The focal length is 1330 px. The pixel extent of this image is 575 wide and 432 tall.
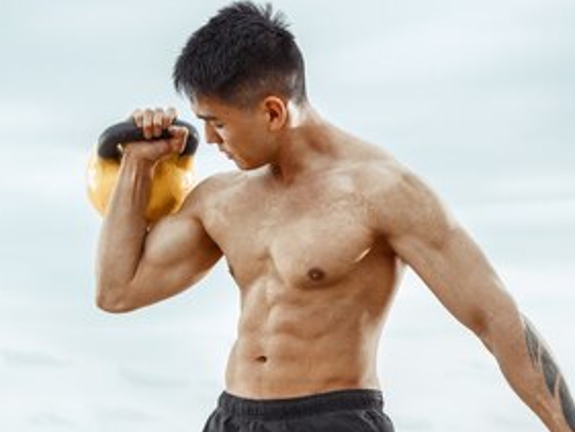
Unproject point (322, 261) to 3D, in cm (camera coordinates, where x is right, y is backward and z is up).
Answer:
(9, -330, -11)

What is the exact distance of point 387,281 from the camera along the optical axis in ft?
11.2

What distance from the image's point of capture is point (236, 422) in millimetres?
3417

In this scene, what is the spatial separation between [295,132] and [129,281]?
0.62 m

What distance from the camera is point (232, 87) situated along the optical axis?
130 inches

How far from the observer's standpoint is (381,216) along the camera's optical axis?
3.29 metres

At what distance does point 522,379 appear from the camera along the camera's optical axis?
3191mm

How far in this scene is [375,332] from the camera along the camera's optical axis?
3430 mm

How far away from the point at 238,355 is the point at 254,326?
0.10 m

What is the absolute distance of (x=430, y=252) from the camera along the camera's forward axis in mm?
3247

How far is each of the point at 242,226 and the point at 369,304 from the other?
40 centimetres

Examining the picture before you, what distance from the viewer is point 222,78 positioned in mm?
3293

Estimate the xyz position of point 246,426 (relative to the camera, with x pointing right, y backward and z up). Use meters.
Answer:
(-0.11, -3.39, -0.54)

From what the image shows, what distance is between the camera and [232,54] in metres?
3.31

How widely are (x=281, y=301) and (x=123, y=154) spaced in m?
0.63

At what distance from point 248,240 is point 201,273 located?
0.27m

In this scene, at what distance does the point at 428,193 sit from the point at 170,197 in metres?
0.77

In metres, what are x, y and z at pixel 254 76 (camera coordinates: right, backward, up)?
(-0.08, -3.30, 0.34)
